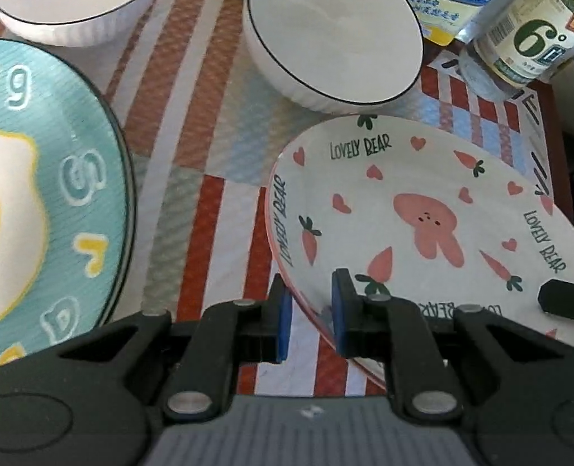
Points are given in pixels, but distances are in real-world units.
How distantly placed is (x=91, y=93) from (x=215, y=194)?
91 millimetres

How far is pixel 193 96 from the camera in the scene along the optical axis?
0.814ft

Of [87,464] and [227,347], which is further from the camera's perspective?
[227,347]

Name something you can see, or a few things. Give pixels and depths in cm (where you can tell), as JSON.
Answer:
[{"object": "clear bottle", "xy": [551, 24]}, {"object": "tabletop", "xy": [204, 131], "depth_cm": 24.5}]

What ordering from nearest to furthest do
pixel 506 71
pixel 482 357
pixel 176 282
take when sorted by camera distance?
pixel 482 357, pixel 176 282, pixel 506 71

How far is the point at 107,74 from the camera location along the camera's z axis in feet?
0.767

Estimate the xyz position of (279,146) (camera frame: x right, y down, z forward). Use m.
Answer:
(-0.005, -0.054, 0.256)

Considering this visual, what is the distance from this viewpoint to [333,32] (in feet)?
0.831

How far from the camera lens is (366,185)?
8.86 inches

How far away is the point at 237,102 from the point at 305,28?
0.217ft

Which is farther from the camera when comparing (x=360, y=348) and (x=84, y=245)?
(x=84, y=245)

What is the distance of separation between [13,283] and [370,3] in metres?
0.273

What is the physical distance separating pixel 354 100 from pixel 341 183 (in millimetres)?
52

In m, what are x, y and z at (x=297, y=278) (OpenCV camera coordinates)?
(0.004, 0.017, 0.154)

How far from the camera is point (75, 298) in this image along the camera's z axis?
17.3cm

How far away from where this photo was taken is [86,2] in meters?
0.217

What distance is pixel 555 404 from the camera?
5.5 centimetres

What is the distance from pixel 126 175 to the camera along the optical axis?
7.28 inches
